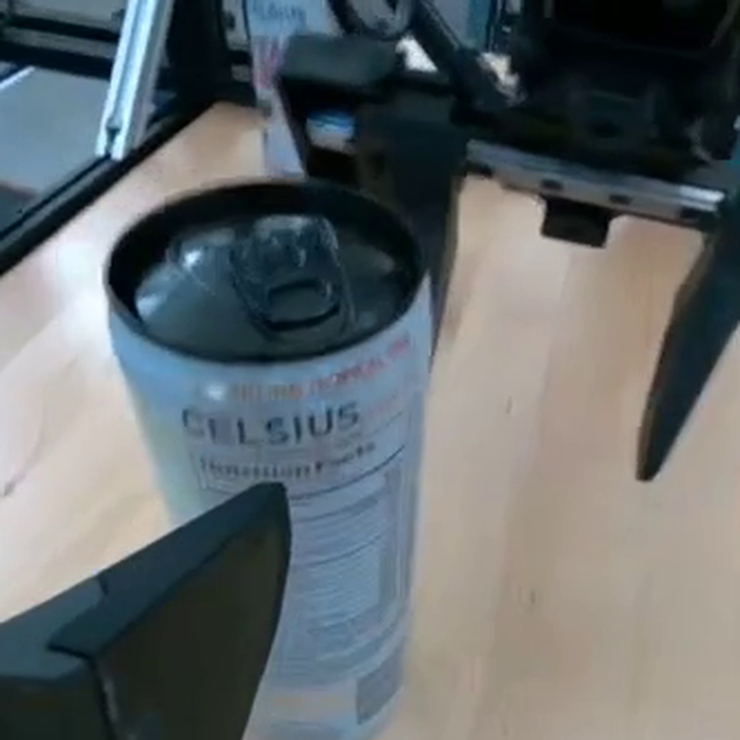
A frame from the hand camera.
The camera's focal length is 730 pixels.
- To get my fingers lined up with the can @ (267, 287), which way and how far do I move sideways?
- Left: 1.7 in
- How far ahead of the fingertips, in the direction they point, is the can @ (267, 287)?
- About 1.2 in
